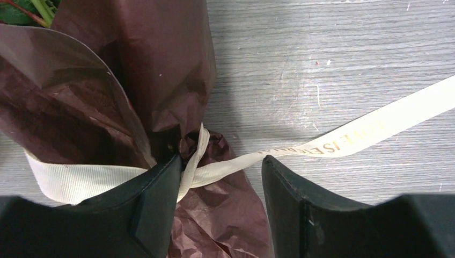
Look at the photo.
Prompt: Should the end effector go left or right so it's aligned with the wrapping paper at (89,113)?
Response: left

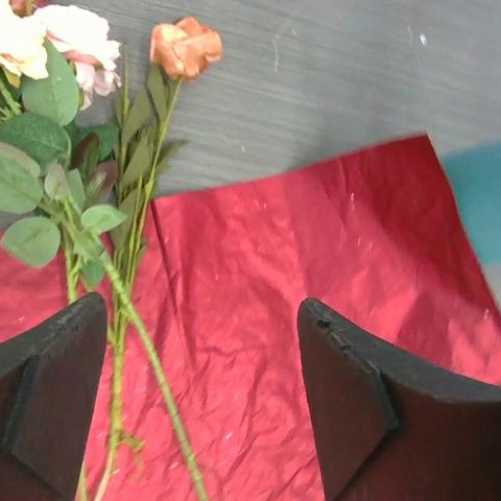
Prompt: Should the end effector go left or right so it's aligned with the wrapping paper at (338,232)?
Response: right

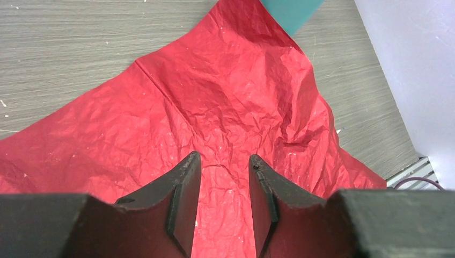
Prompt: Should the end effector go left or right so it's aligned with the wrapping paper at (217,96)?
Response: left

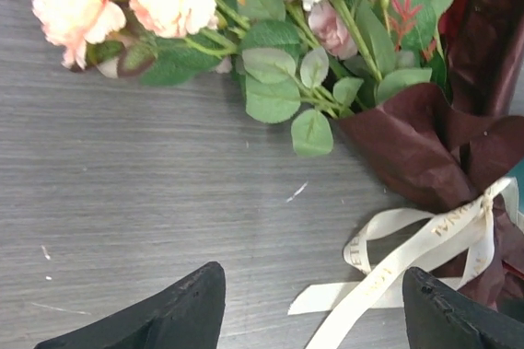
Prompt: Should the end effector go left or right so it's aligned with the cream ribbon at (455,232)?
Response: right

